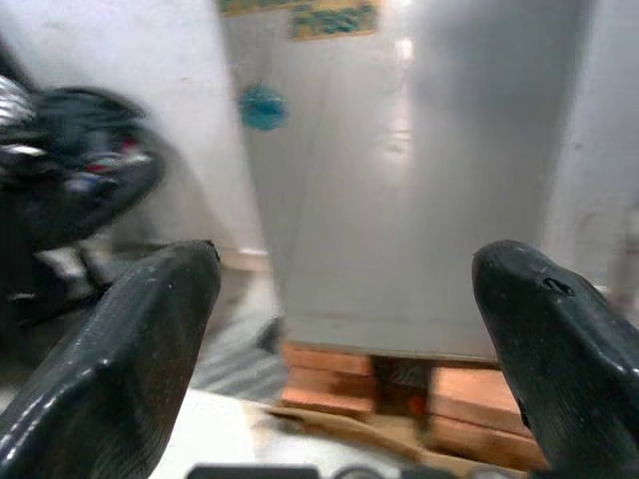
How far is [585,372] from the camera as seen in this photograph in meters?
0.063

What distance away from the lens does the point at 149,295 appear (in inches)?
2.72

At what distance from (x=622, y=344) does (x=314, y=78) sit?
53.1 cm

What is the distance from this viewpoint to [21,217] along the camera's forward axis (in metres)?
0.826

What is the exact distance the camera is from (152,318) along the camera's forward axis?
0.067m

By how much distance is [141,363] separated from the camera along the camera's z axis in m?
0.063

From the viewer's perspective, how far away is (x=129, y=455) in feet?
0.210

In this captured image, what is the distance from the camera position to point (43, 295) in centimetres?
87.3

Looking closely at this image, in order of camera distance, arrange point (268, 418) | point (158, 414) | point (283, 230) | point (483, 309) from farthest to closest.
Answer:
point (268, 418)
point (283, 230)
point (483, 309)
point (158, 414)

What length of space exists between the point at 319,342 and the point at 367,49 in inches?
23.04

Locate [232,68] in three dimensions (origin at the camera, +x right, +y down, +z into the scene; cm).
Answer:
(-12.7, -24.0, 57.0)

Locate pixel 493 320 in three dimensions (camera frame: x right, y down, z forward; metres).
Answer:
(0.039, 0.019, 0.092)

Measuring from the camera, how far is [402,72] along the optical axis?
50.7 cm

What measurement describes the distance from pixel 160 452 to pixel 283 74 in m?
0.546

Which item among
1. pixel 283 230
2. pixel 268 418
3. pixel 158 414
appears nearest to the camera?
pixel 158 414

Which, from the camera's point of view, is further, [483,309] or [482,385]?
[482,385]

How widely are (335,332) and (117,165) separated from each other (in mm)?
706

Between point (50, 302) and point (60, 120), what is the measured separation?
1.431 feet

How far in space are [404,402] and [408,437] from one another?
3.42 inches

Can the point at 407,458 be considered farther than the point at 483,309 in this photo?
Yes

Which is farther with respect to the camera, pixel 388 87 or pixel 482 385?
pixel 482 385

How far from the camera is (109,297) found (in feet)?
0.227

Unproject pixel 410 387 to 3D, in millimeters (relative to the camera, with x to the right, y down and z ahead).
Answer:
(204, 342, 936)
